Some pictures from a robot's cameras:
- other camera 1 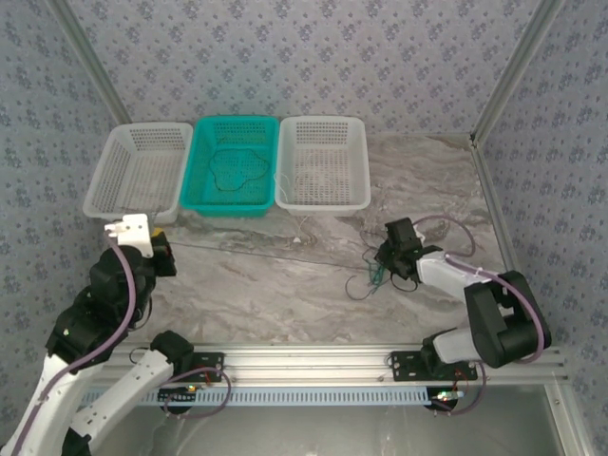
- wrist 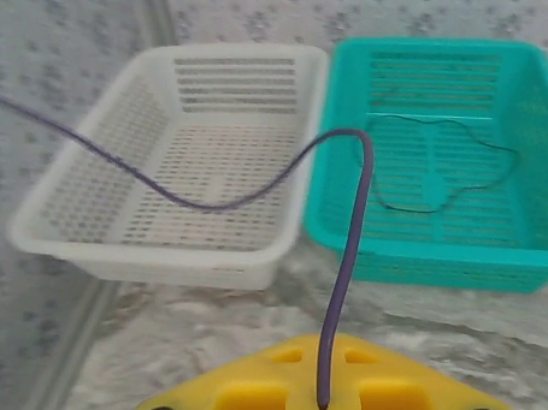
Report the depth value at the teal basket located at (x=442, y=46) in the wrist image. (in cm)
58.8
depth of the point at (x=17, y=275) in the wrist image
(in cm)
46.5
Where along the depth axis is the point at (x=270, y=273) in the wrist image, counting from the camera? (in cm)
45.9
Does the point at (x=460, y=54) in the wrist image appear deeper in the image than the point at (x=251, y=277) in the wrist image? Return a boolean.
true
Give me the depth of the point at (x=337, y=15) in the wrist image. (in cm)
64.0
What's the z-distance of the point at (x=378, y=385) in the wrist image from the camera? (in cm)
7.1
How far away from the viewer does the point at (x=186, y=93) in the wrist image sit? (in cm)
67.8
